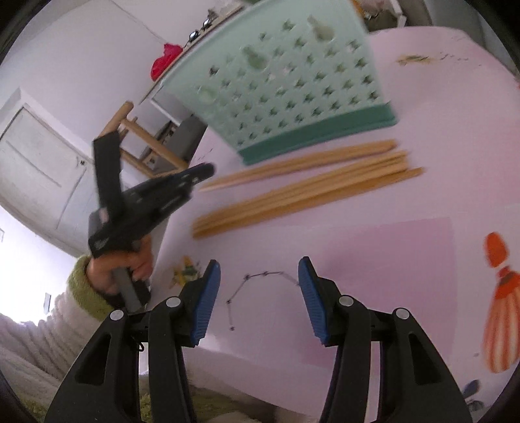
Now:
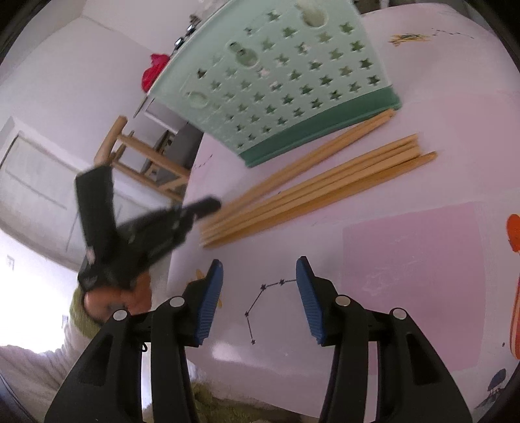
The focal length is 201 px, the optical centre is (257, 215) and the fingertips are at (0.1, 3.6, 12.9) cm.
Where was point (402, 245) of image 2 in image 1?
[381, 250]
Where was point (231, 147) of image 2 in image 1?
[231, 144]
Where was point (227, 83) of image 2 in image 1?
[237, 83]
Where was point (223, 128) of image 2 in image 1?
[226, 125]
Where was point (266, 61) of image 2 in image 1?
[275, 66]
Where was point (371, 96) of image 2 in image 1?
[368, 110]
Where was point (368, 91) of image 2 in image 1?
[365, 106]
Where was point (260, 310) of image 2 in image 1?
[243, 299]
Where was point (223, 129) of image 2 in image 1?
[226, 126]
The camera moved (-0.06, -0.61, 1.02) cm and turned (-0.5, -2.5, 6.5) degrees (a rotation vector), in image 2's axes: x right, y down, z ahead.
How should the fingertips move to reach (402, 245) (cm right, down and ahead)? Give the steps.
Match in image 1: (381, 250)
Lens distortion: too large to triangulate
Depth by eye ≈ 9.5 cm
Right of the camera ≈ 8.6 cm
Down from the camera ≈ 1.8 cm
From the fingertips = (right, down, depth) − fingertips = (8.6, 1.8, 9.5) − (0.1, 3.6, 12.9) = (8.5, -1.8, -3.4) cm
Is that point where the fingertips would close? no
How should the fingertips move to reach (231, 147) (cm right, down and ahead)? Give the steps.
Match in image 1: (231, 144)
Lens distortion: small
Without the rotation = (231, 144) rotated by (0.5, 2.5, -6.5) degrees = (232, 145)
Shift in y = 145 − 147 = -2 px, too small to triangulate
Depth by eye ≈ 20.8 cm
Right of the camera ≈ -2.8 cm
Down from the camera ≈ -7.3 cm
From the fingertips = (right, down, depth) − fingertips = (-2.8, -7.3, 20.8) − (0.1, 3.6, 12.9) = (-2.9, -10.9, 7.9) cm
Is that point where the fingertips would close? no
